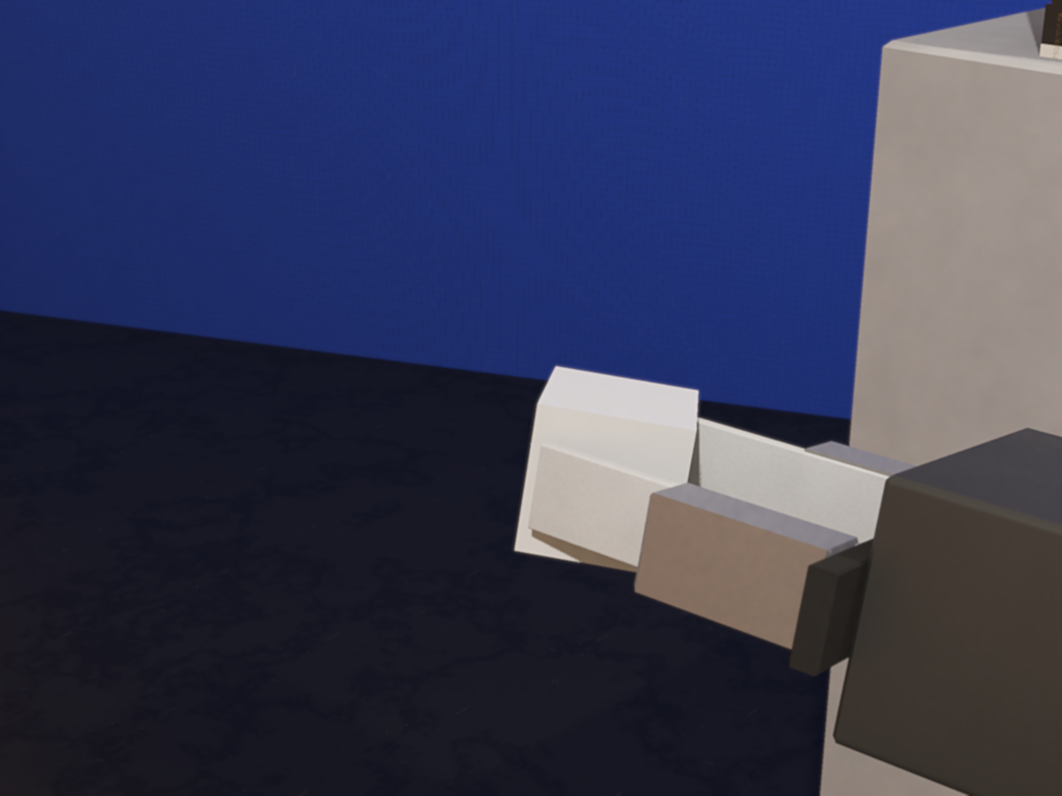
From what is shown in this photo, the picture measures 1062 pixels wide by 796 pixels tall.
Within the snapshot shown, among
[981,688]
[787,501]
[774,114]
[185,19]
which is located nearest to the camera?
[981,688]

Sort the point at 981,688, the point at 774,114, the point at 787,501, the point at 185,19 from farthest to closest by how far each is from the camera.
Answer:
the point at 185,19, the point at 774,114, the point at 787,501, the point at 981,688

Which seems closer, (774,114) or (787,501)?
(787,501)

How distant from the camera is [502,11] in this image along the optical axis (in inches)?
116.62

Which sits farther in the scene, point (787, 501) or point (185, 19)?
point (185, 19)

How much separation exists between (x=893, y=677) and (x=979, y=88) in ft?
2.468

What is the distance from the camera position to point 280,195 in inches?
127.47

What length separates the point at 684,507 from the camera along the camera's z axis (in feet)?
1.071

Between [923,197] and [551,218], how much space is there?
205.2 cm

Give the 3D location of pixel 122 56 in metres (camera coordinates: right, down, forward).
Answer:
(-0.790, -0.662, 3.241)

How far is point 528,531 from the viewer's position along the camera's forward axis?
0.368m

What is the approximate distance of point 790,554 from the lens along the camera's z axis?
31.4 cm

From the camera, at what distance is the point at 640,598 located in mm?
2399

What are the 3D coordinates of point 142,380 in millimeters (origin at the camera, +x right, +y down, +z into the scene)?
(-738, -33, 3179)

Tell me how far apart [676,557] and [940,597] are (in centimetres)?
5.3

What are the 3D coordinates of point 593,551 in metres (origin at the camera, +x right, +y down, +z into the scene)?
(0.013, 0.032, 0.353)

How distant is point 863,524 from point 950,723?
0.083m

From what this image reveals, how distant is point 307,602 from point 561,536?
6.783 ft

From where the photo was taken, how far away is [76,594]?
2400 mm

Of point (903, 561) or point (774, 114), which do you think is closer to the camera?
point (903, 561)

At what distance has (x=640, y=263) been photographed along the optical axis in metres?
3.047

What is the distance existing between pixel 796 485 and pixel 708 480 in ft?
0.076

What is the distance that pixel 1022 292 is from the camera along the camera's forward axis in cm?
100.9
